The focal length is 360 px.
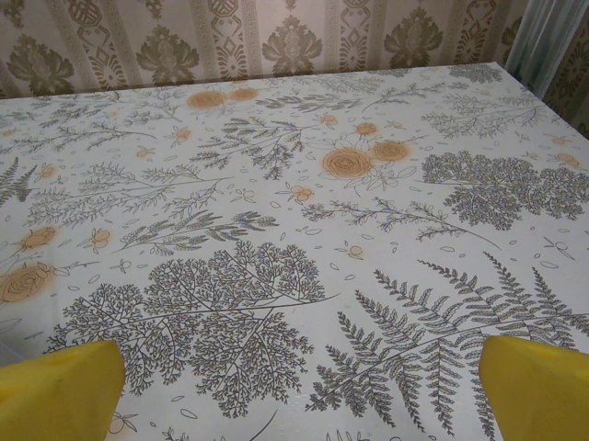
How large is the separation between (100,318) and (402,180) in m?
0.227

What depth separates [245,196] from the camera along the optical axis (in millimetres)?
273

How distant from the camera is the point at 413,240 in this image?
237 millimetres

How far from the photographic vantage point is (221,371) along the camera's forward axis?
181 millimetres

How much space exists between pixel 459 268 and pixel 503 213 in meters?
0.066

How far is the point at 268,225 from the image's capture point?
0.251 m

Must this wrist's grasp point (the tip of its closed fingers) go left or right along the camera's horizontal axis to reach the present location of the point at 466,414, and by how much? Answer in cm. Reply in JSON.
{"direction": "right", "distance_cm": 7.6}

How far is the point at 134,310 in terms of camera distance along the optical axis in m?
0.207

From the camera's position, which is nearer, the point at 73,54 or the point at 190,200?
the point at 190,200

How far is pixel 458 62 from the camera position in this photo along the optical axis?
1.434 feet

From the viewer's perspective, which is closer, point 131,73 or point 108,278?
point 108,278

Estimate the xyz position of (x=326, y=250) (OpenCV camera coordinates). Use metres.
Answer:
(0.019, 0.020, 0.234)

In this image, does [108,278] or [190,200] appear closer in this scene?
[108,278]

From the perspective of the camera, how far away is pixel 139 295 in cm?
21.4

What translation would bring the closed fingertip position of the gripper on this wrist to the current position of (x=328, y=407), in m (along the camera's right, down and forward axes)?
(0.013, 0.052, 0.074)

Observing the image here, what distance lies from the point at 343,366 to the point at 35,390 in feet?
0.465

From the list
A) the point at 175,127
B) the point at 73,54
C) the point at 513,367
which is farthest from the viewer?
the point at 73,54

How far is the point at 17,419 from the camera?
0.199 feet

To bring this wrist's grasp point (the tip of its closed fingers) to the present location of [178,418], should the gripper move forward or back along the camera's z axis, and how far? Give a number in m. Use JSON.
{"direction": "forward", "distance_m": 0.073}

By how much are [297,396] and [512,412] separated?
11.0cm

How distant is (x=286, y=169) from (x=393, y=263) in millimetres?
120

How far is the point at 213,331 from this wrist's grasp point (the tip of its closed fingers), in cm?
11.7

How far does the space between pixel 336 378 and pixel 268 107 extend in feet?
0.896

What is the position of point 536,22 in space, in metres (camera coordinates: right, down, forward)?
(0.264, -0.219, 0.393)

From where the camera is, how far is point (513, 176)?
279 mm

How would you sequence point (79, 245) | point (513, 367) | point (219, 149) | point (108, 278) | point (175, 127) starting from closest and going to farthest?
point (513, 367) < point (108, 278) < point (79, 245) < point (219, 149) < point (175, 127)

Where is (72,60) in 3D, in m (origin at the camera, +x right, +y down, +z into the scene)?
(-0.248, -0.177, 0.392)
